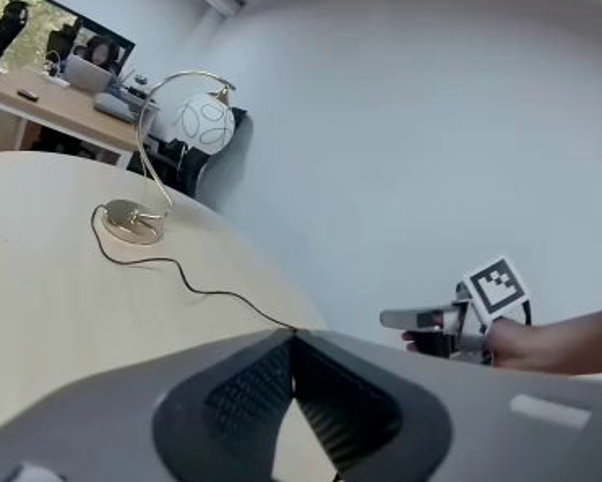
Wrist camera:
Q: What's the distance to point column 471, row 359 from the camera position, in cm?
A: 27.7 cm, roughly.
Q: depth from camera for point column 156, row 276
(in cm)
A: It's 43.9 cm away.
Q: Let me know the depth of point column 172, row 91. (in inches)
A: 103.0 in.
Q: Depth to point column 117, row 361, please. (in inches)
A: Estimated at 10.3 in.
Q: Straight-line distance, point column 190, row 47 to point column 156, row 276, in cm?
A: About 345.9 cm.
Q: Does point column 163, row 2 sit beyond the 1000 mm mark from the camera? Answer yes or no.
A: yes
